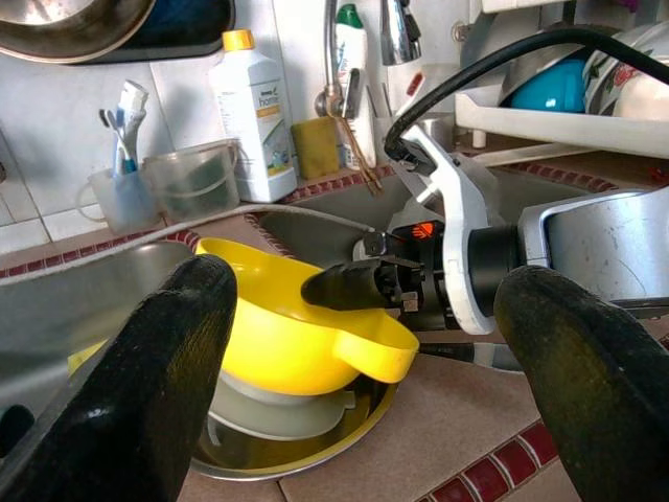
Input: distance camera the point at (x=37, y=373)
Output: 53.7 cm.
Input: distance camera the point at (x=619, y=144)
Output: 51.1 cm.
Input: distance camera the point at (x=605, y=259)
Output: 17.3 cm.
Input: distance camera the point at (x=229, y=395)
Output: 22.5 cm.
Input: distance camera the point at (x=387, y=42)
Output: 52.2 cm.
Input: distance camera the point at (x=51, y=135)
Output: 54.2 cm.
